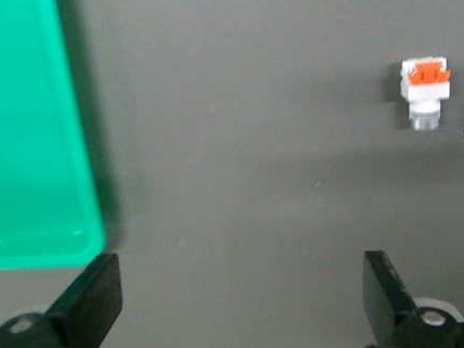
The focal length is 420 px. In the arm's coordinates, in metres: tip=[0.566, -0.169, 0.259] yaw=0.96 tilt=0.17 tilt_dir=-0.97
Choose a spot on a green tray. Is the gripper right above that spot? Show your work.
Green tray: pixel (8, 195)
Where the gripper would land: (275, 119)
Gap right in the image ≈ -0.292 m
Gap up in the image ≈ -0.085 m
Image right, in the arm's axes = (cos(yaw), sin(yaw)) = (cos(0.96), sin(0.96)) = (0.574, 0.819)
Image up, in the arm's axes = (-sin(yaw), cos(yaw)) = (-0.819, 0.574)
Move = gap right × image right + gap up × image up = -0.292 × (0.574, 0.819) + (-0.085) × (-0.819, 0.574) = (-0.098, -0.288) m
Target = tip + move = (0.566, -0.169) + (-0.098, -0.288) = (0.468, -0.457) m
Distance to move = √((-0.098)² + (-0.288)²) = 0.304 m
Lined up (within 0.02 m)? 0.304 ≥ 0.02, so no
